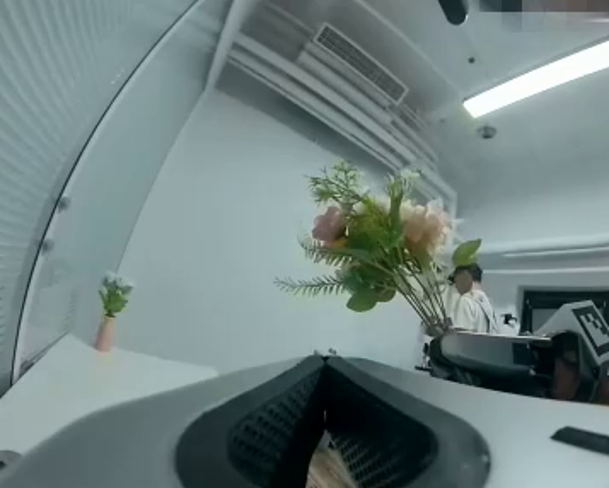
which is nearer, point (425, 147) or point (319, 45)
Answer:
point (319, 45)
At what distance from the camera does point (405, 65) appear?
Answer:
194 centimetres
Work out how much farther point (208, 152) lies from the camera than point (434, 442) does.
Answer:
182 centimetres
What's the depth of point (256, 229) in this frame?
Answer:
201 centimetres
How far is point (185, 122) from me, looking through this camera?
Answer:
174 centimetres
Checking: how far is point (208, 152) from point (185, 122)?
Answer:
30 centimetres
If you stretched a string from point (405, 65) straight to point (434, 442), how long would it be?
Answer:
268 centimetres
